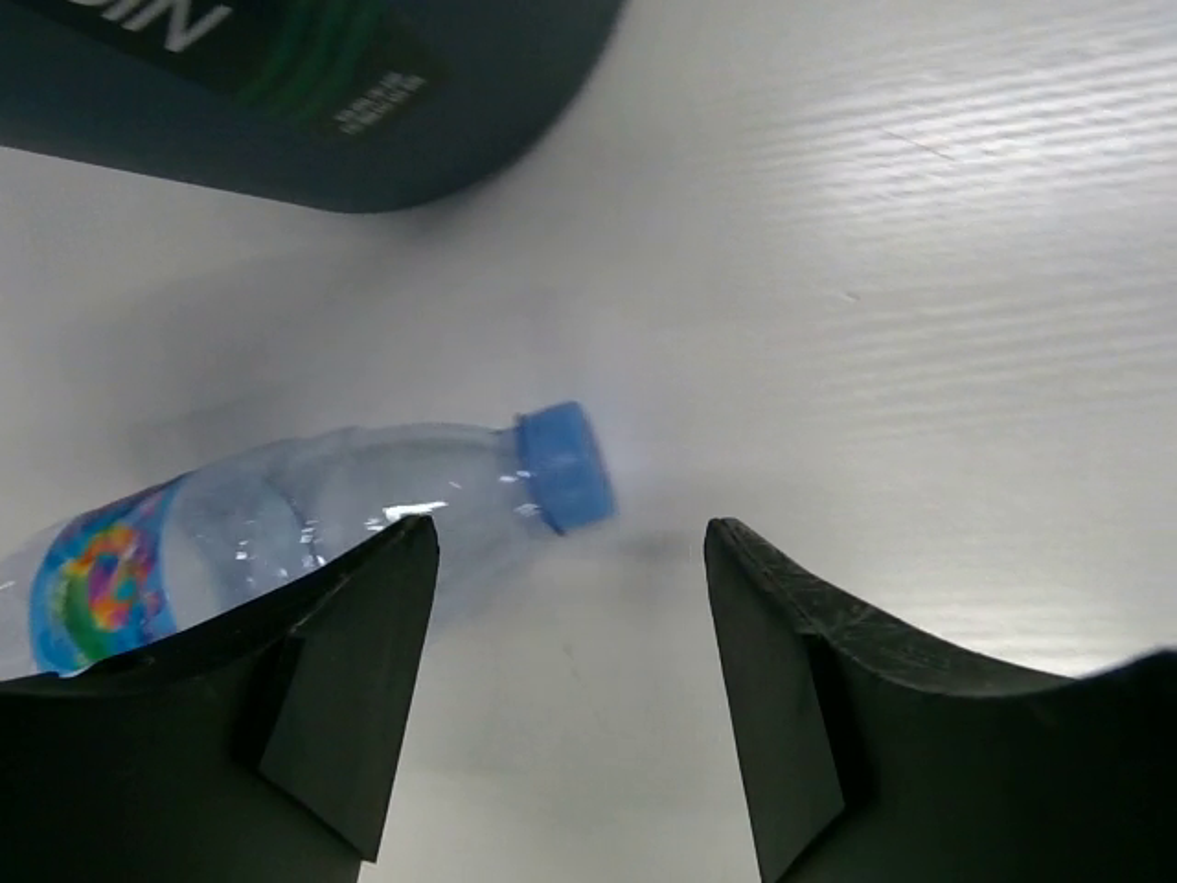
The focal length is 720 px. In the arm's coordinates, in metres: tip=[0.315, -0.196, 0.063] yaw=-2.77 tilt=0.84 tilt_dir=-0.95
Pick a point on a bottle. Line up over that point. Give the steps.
Bottle: at (149, 565)
Where the gripper would land: (603, 506)
Error right in the picture ≈ -0.100 m
Error up in the picture ≈ -0.011 m
Picture right, in the arm's axes = (cos(yaw), sin(yaw)) = (cos(-2.77), sin(-2.77)) = (-0.932, -0.363)
Picture up, in the arm's axes = (-sin(yaw), cos(yaw)) = (0.363, -0.932)
Move = error right × picture right + error up × picture up = -0.100 × (-0.932, -0.363) + (-0.011) × (0.363, -0.932) = (0.089, 0.047) m
New position = tip + move = (0.315, -0.196) + (0.089, 0.047) = (0.404, -0.149) m
Length of the move = √(0.089² + 0.047²) = 0.101 m
Lined up before the move (within 0.02 m)? 0.101 ≥ 0.02, so no
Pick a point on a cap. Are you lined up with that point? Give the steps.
Cap: at (558, 449)
Where the gripper would land: (603, 506)
Error right in the picture ≈ -0.010 m
Error up in the picture ≈ 0.015 m
Picture right, in the arm's axes = (cos(yaw), sin(yaw)) = (cos(-2.77), sin(-2.77)) = (-0.932, -0.363)
Picture up, in the arm's axes = (-sin(yaw), cos(yaw)) = (0.363, -0.932)
Move = error right × picture right + error up × picture up = -0.010 × (-0.932, -0.363) + 0.015 × (0.363, -0.932) = (0.015, -0.010) m
New position = tip + move = (0.315, -0.196) + (0.015, -0.010) = (0.330, -0.206) m
Length of the move = √(0.015² + (-0.010)²) = 0.018 m
Lined up (within 0.02 m)? 0.018 < 0.02, so yes
